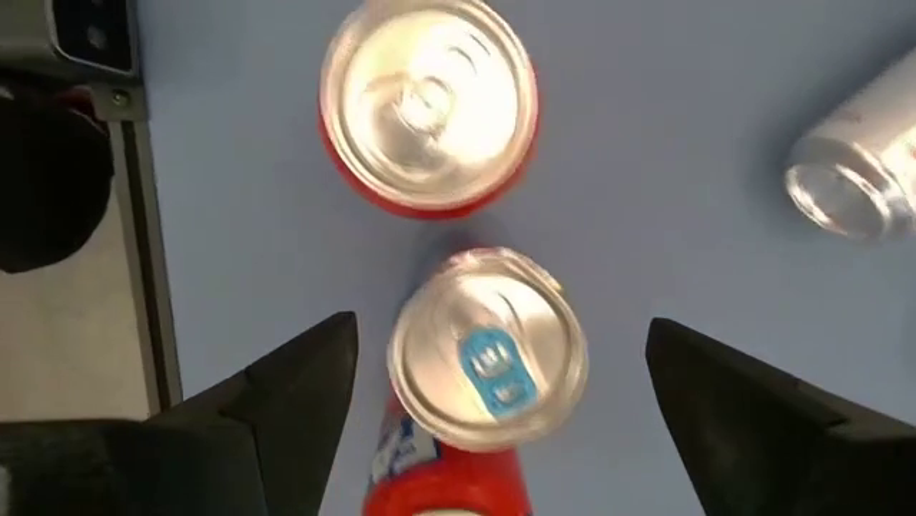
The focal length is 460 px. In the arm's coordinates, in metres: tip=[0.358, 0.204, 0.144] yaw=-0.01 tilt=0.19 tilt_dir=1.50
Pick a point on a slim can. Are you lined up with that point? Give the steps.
Slim can: pixel (480, 351)
Where the gripper would land: (499, 312)
Gap right in the picture ≈ -0.005 m
Gap up in the picture ≈ -0.011 m
Picture right, in the arm's axes = (cos(yaw), sin(yaw)) = (cos(-0.01), sin(-0.01)) = (1.000, -0.010)
Picture up, in the arm's axes = (-sin(yaw), cos(yaw)) = (0.010, 1.000)
Move = gap right × picture right + gap up × picture up = -0.005 × (1.000, -0.010) + (-0.011) × (0.010, 1.000) = (-0.005, -0.011) m
Target = tip + move = (0.358, 0.204) + (-0.005, -0.011) = (0.353, 0.193) m
Length of the move = √((-0.005)² + (-0.011)²) = 0.012 m
Lined up (within 0.02 m)? 0.012 < 0.02, so yes
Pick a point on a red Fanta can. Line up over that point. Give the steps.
Red Fanta can: pixel (431, 106)
Where the gripper would land: (499, 312)
Gap right in the picture ≈ -0.020 m
Gap up in the picture ≈ 0.057 m
Picture right, in the arm's axes = (cos(yaw), sin(yaw)) = (cos(-0.01), sin(-0.01)) = (1.000, -0.010)
Picture up, in the arm's axes = (-sin(yaw), cos(yaw)) = (0.010, 1.000)
Move = gap right × picture right + gap up × picture up = -0.020 × (1.000, -0.010) + 0.057 × (0.010, 1.000) = (-0.019, 0.057) m
Target = tip + move = (0.358, 0.204) + (-0.019, 0.057) = (0.339, 0.261) m
Length of the move = √((-0.019)² + 0.057²) = 0.060 m
Lined up already (within 0.02 m)? 0.060 ≥ 0.02, so no
